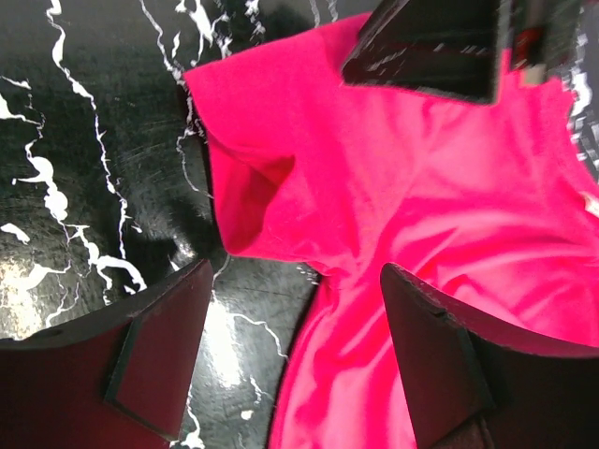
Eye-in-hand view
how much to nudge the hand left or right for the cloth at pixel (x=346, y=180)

Right: 29 mm.

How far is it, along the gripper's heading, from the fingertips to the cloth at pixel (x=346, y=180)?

Roughly 85 mm.

